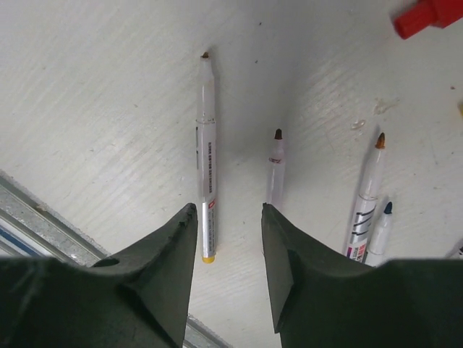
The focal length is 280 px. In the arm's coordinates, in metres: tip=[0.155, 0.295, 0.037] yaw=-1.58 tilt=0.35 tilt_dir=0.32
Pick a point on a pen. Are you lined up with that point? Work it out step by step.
Pen: pixel (206, 104)
Where the gripper would land: (233, 190)
Error right in the image ≈ -0.013 m
Error up in the image ≈ 0.051 m
Image right, in the arm's axes = (cos(yaw), sin(yaw)) = (cos(-1.58), sin(-1.58)) = (-0.009, -1.000)
Image up, in the arm's axes = (-sin(yaw), cos(yaw)) = (1.000, -0.009)
Move = error right · image right + error up · image up = -0.013 · (-0.009, -1.000) + 0.051 · (1.000, -0.009) = (0.051, 0.013) m
Goal = tip + move = (0.155, 0.295) + (0.051, 0.013) = (0.206, 0.308) m
Length of the move = √(0.051² + 0.013²) = 0.053 m
Lined up (within 0.02 m)? 0.053 ≥ 0.02, so no
